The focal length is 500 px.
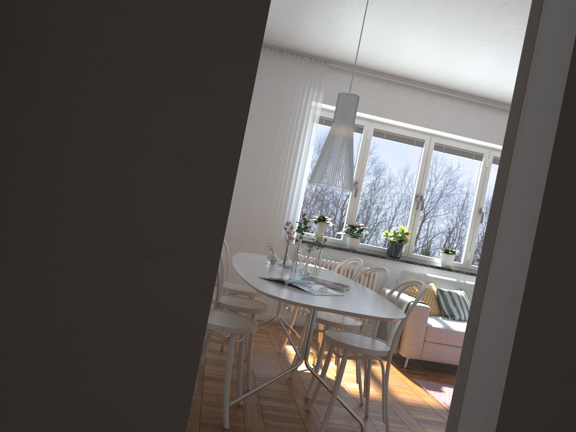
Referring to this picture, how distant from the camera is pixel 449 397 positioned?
3.87 m

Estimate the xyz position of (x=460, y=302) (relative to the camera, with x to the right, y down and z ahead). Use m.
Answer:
(1.76, 0.79, 5.08)

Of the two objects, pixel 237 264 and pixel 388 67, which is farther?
pixel 388 67

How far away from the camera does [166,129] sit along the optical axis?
2.18ft

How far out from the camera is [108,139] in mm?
655

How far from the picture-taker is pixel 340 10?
4130 millimetres

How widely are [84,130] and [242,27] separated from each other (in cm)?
25

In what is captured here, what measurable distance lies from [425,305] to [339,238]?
5.05ft

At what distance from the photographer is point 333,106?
18.0 ft

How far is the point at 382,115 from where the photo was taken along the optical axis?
18.3ft

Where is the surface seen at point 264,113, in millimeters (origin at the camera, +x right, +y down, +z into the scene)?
(-255, -1186, 5312)

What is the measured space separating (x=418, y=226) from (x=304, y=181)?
157 centimetres

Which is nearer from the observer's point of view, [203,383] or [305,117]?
[203,383]

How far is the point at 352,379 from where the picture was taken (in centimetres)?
389

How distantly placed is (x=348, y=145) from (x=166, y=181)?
2.47m

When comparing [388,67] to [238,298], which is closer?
[238,298]

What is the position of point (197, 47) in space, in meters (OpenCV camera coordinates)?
(-0.12, -0.24, 0.67)

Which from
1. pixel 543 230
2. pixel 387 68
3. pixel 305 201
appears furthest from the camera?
pixel 305 201

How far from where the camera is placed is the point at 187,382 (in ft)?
2.23

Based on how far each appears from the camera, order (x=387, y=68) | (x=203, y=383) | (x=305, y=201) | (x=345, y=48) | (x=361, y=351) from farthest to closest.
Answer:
1. (x=305, y=201)
2. (x=387, y=68)
3. (x=345, y=48)
4. (x=203, y=383)
5. (x=361, y=351)

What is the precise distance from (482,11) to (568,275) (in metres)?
3.51

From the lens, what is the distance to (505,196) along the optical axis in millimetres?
842

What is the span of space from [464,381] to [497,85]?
4.99 metres
